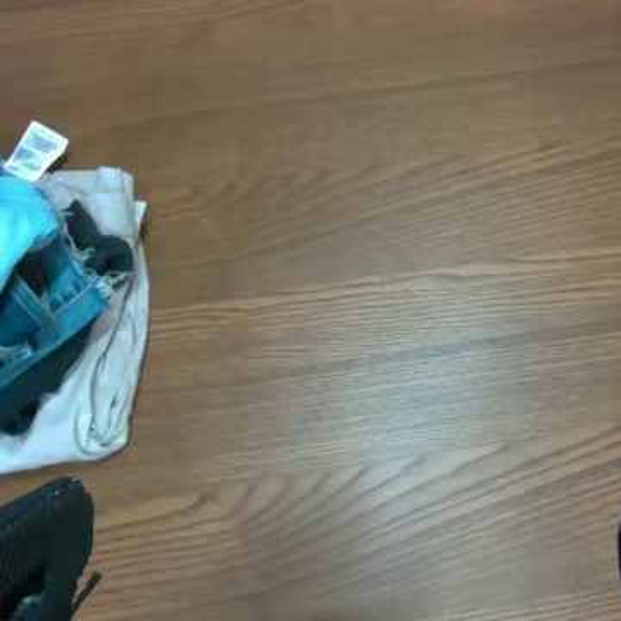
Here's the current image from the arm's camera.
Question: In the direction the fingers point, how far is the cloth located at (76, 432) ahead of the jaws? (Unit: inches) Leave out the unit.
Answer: 10.6

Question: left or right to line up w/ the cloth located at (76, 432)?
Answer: left

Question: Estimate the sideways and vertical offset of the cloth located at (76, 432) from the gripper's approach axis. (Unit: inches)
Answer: 8.5 left, 7.7 down

